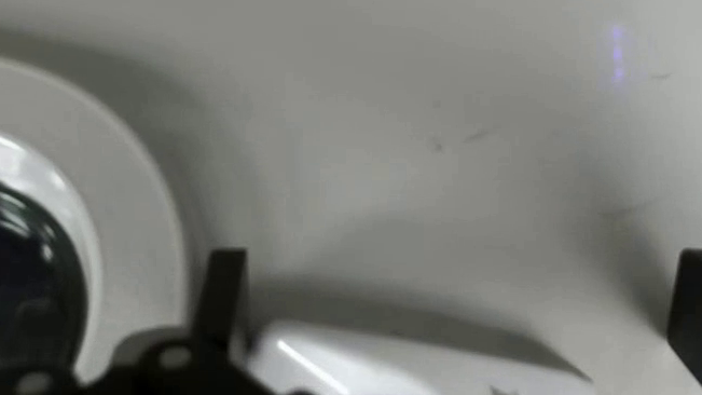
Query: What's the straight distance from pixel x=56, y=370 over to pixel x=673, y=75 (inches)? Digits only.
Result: 7.9
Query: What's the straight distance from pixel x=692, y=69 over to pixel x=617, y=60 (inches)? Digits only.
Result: 0.9
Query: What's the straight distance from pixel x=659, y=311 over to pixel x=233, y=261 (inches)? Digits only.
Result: 4.8
